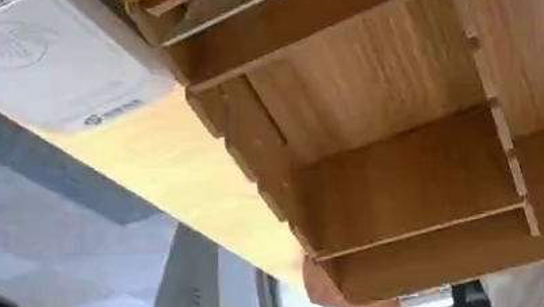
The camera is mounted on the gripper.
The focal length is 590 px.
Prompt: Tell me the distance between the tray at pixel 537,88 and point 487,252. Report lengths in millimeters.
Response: 81 mm.

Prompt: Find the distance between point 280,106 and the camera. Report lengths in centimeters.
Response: 29.3 cm.

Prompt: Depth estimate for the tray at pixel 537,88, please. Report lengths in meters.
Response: 0.274 m.

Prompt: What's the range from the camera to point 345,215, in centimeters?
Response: 29.2 cm.

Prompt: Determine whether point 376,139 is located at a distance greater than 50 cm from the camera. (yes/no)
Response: No.

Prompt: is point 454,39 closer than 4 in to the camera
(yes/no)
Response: No.

